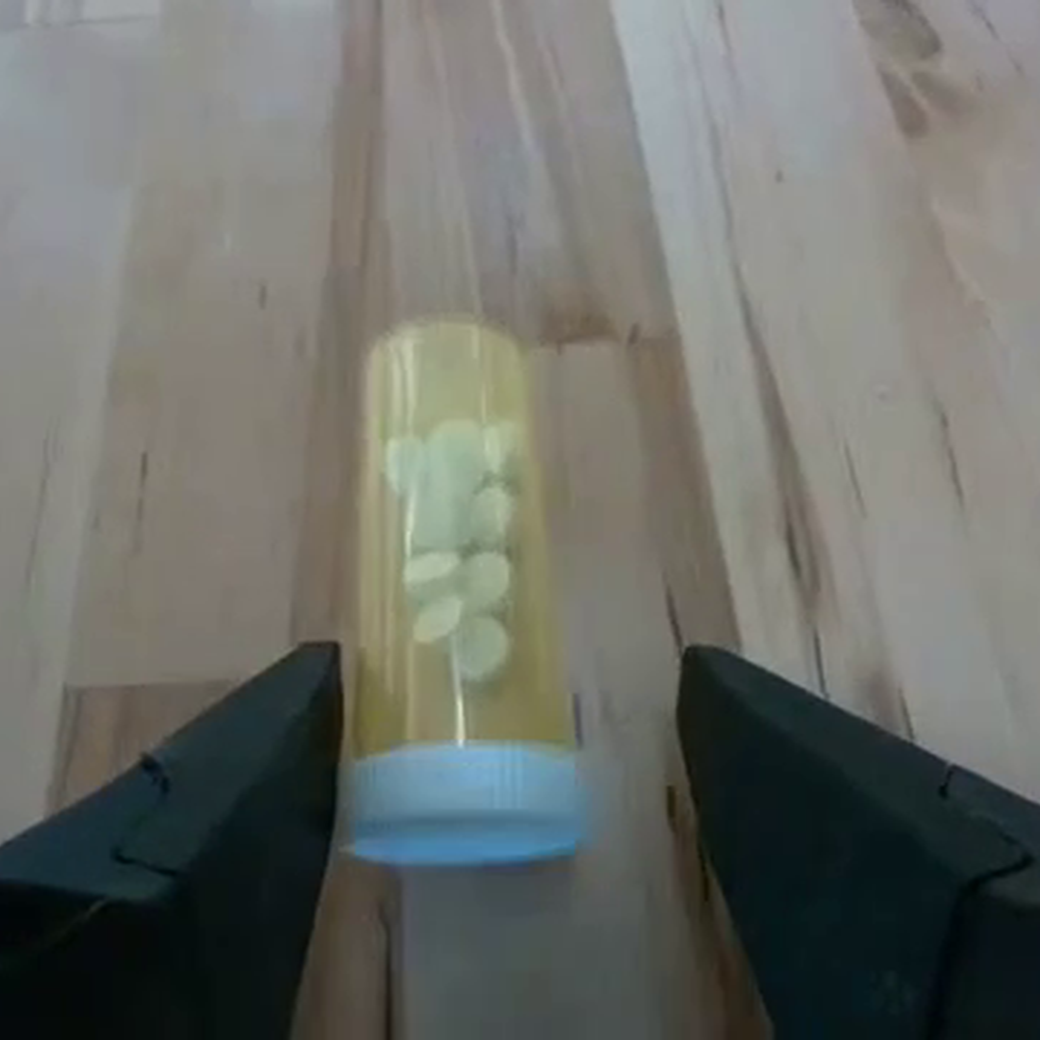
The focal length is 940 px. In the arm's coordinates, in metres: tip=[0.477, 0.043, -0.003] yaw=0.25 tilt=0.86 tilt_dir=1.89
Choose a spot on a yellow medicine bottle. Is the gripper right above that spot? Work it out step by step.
Yellow medicine bottle: pixel (457, 625)
Going straight down, the gripper lands at: (529, 690)
Offset right in the image ≈ -0.008 m
Offset up in the image ≈ 0.003 m
Image right, in the arm's axes = (cos(yaw), sin(yaw)) = (cos(0.25), sin(0.25)) = (0.969, 0.247)
Image up, in the arm's axes = (-sin(yaw), cos(yaw)) = (-0.247, 0.969)
Move = offset right × image right + offset up × image up = -0.008 × (0.969, 0.247) + 0.003 × (-0.247, 0.969) = (-0.008, 0.001) m
Target = tip + move = (0.477, 0.043) + (-0.008, 0.001) = (0.469, 0.044) m
Distance to move = √((-0.008)² + 0.001²) = 0.008 m
Lined up (within 0.02 m)? 0.008 < 0.02, so yes
